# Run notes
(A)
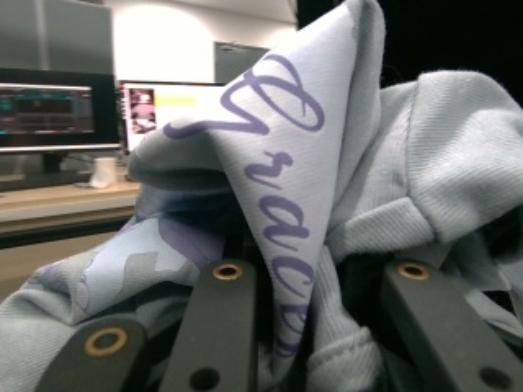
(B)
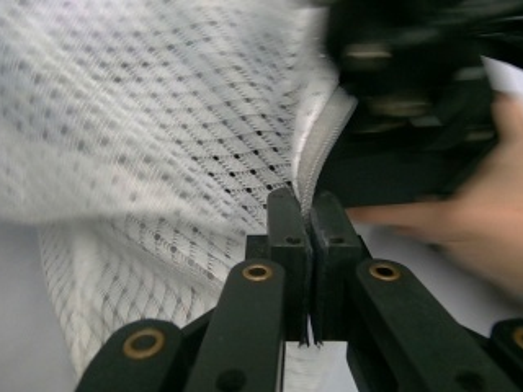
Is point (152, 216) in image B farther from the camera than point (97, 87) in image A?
no
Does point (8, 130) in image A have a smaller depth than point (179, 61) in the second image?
no
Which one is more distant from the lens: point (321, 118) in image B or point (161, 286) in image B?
point (161, 286) in image B
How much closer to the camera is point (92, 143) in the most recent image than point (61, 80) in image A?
1.37 m
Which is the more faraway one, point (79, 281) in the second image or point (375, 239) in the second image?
point (375, 239) in the second image
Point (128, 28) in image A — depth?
1.81 m
